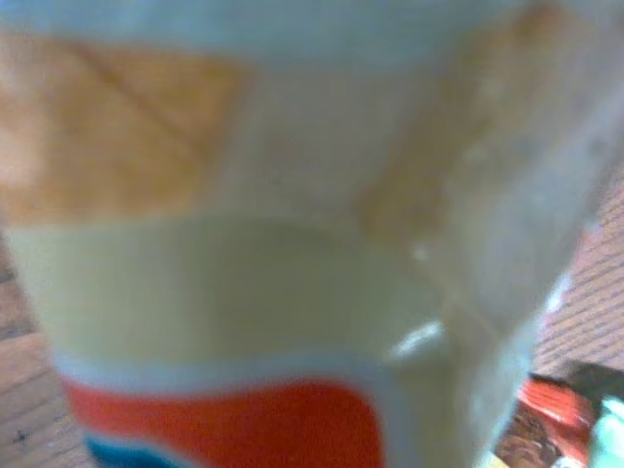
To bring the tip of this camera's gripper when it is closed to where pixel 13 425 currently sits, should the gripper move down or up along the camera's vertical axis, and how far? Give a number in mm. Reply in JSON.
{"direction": "down", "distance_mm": 27}

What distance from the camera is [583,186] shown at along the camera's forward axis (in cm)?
13.9

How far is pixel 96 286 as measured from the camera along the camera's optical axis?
0.426 feet

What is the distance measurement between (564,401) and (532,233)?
55mm

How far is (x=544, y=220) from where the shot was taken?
139 mm

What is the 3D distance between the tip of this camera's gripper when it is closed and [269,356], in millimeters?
33

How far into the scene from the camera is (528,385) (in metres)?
0.138

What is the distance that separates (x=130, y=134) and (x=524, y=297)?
0.460 feet

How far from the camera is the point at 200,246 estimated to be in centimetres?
13.3

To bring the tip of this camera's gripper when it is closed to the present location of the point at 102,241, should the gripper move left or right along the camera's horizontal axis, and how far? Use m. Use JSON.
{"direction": "left", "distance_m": 0.065}

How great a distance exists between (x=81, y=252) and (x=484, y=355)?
136 millimetres

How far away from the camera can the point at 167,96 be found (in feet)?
0.453

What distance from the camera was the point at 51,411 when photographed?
131 millimetres

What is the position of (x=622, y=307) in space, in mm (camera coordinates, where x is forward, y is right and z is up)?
(140, 103, -24)

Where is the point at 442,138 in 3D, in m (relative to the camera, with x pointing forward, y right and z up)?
(0.137, 0.042, 0.031)

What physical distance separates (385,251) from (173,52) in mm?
95

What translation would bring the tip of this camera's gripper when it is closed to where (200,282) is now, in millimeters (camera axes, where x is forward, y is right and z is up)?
(35, -33, 19)

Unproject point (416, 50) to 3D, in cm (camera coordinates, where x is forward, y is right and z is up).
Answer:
(13.7, 3.4, 6.0)

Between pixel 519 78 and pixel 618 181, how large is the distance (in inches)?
1.86

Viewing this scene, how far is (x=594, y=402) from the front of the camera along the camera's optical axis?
139 mm

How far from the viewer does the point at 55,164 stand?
0.138 m
